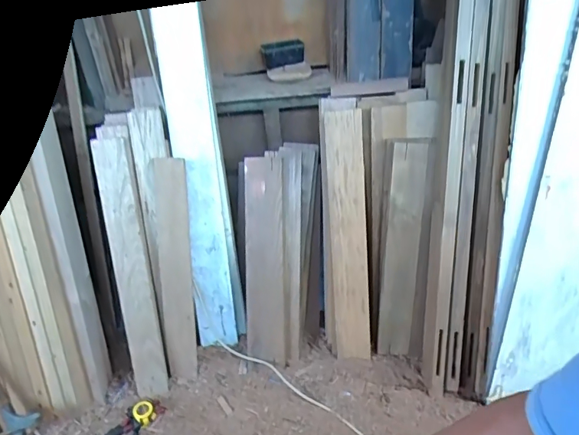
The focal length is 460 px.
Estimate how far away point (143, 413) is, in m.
1.349
